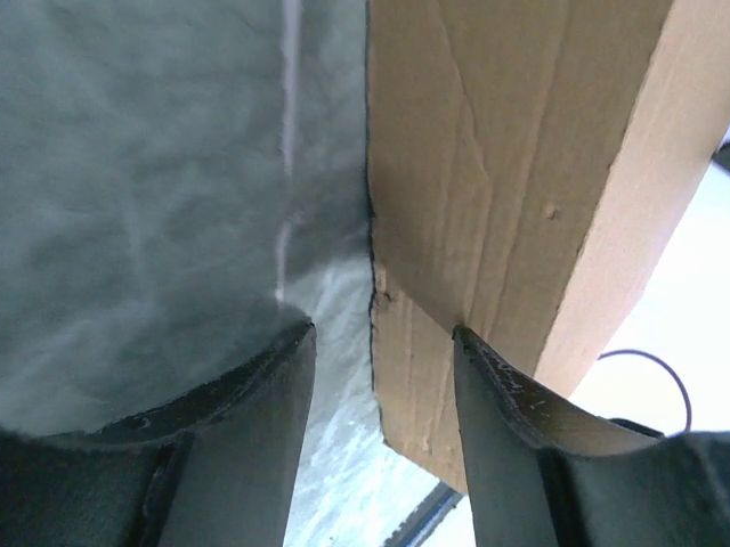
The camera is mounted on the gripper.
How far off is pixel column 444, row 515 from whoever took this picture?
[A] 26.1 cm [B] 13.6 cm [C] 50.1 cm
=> [C] 50.1 cm
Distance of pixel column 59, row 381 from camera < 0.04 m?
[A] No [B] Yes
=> [A] No
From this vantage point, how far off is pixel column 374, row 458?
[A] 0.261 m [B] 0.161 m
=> [A] 0.261 m
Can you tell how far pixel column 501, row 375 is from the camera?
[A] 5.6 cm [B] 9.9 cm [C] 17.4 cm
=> [B] 9.9 cm
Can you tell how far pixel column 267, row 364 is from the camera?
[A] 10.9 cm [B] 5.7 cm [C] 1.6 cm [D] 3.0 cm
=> [A] 10.9 cm
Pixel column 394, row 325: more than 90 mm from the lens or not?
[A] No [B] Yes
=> [B] Yes
